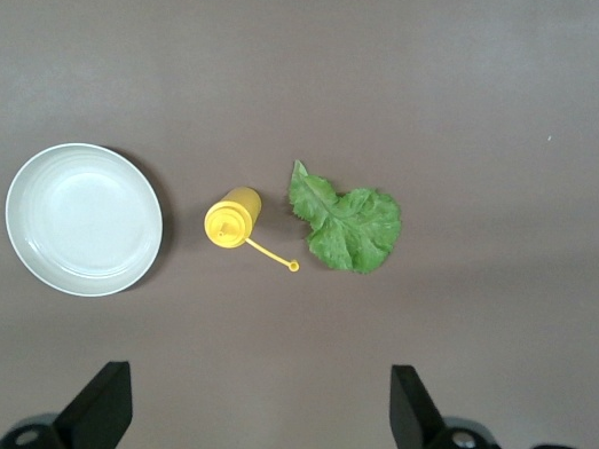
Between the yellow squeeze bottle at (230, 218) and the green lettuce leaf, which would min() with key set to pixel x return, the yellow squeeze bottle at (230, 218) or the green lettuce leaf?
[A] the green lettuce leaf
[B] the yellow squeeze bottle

[B]

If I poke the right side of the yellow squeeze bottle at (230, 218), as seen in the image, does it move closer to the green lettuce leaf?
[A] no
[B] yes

[A]

